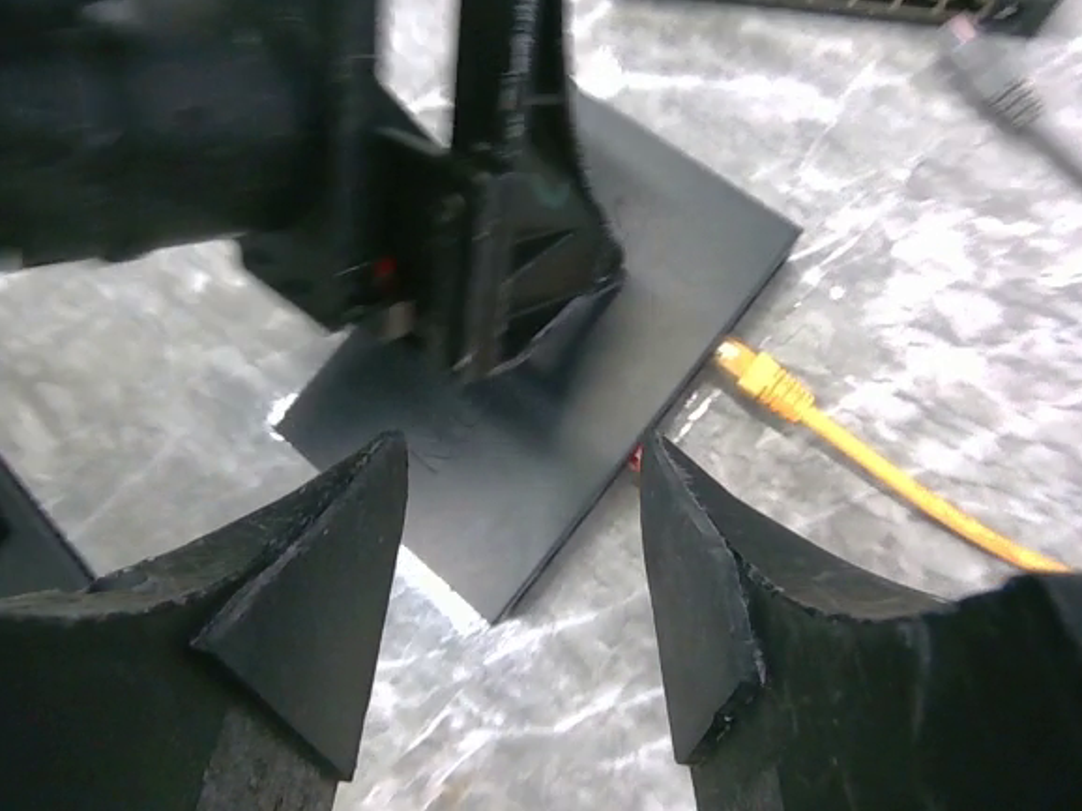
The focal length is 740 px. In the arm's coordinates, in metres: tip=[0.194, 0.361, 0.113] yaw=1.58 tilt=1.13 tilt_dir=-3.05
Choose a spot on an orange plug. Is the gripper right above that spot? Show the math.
Orange plug: pixel (757, 381)
Where the gripper would land: (575, 488)
Gap right in the image ≈ 0.056 m
Gap up in the image ≈ 0.032 m
Image right, in the arm's axes = (cos(yaw), sin(yaw)) = (cos(1.58), sin(1.58)) = (-0.009, 1.000)
Image up, in the arm's axes = (-sin(yaw), cos(yaw)) = (-1.000, -0.009)
Move = gap right · image right + gap up · image up = 0.056 · (-0.009, 1.000) + 0.032 · (-1.000, -0.009) = (-0.033, 0.056) m
Goal = tip + move = (0.194, 0.361) + (-0.033, 0.056) = (0.161, 0.417) m
Distance to move = √((-0.033)² + 0.056²) = 0.065 m
Lined up (within 0.02 m)? 0.065 ≥ 0.02, so no
